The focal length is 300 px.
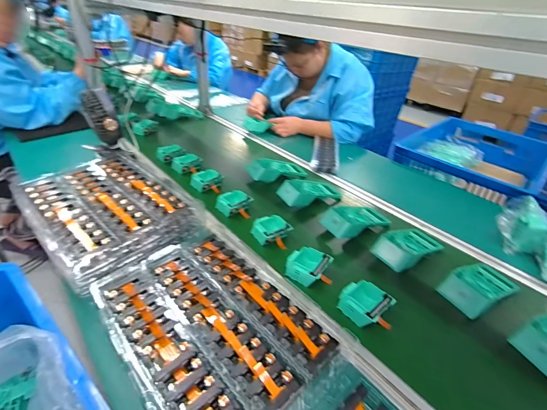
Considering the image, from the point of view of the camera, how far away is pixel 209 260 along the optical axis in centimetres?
59.2

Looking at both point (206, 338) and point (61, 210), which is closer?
point (206, 338)

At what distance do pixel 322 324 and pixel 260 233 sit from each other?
263 mm

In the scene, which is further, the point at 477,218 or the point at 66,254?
the point at 477,218

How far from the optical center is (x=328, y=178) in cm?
103.1

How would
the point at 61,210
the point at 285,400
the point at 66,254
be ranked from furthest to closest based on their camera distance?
the point at 61,210 → the point at 66,254 → the point at 285,400

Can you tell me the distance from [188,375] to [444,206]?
4.236 feet

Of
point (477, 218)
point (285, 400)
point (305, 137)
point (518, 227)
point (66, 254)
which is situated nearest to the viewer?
point (285, 400)

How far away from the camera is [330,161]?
106.8 cm

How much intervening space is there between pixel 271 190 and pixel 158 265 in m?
0.451

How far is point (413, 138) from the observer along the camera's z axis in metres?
1.471

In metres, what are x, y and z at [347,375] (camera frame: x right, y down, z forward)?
(0.109, 0.252, 0.438)

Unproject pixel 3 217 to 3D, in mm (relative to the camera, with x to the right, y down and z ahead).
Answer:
(-1472, 66, 1619)

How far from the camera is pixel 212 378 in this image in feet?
1.336

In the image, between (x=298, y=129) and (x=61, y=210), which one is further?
(x=298, y=129)

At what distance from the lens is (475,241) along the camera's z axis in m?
1.112

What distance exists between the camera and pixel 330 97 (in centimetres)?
129.7

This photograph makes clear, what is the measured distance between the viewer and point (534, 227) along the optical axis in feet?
2.501

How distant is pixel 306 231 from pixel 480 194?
0.742 m

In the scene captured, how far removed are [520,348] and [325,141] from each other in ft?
3.047

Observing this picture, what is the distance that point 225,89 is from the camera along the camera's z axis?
2111 millimetres

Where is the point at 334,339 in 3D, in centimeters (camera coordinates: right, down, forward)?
(9.4, 20.8, 45.8)

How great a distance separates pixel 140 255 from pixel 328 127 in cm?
95.9
